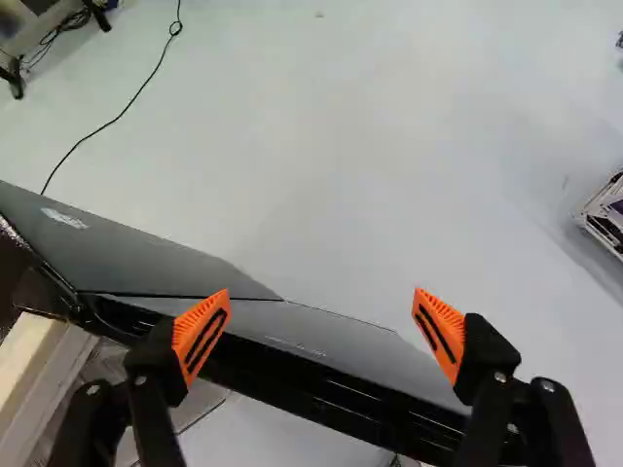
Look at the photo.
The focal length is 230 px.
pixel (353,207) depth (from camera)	109.9 centimetres.
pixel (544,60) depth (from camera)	115.1 centimetres.
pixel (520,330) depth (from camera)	87.8 centimetres.
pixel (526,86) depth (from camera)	112.9 centimetres.
